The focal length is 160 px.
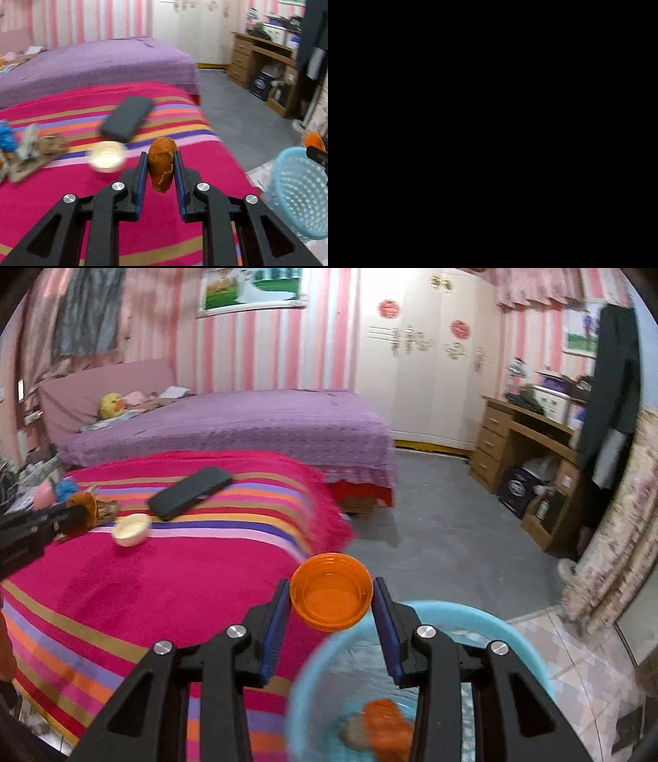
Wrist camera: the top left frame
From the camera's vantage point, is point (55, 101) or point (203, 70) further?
point (203, 70)

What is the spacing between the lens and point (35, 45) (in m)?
1.863

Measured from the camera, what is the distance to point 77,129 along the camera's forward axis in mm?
313

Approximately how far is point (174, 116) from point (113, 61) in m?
0.763

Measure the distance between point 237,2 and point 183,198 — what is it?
3.185 m

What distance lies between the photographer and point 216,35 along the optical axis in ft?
7.227

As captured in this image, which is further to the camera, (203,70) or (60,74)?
(203,70)

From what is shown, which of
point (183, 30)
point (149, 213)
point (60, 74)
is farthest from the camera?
point (183, 30)

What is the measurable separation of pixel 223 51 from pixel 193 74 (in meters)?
1.907

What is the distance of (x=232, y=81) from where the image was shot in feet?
6.914

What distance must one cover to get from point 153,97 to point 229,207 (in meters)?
0.387

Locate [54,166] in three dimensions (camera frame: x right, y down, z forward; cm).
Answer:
(-19.4, 6.6, 23.2)

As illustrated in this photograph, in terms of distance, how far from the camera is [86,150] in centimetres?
27.3

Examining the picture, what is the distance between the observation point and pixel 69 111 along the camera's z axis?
35.3 cm

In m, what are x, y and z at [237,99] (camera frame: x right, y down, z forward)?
(0.825, -0.356, 1.627)

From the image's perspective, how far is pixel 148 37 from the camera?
2075mm

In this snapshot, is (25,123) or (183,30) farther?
(183,30)

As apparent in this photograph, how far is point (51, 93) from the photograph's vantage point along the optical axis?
826 mm

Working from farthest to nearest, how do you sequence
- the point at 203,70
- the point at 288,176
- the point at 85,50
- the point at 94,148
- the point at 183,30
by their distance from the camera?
the point at 203,70 → the point at 183,30 → the point at 85,50 → the point at 288,176 → the point at 94,148

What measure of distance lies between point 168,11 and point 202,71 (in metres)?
1.096

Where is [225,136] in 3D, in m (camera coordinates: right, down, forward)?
(0.456, 0.032, 1.125)

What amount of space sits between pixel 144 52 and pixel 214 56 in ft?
6.075

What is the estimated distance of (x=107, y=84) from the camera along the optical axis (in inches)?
36.52
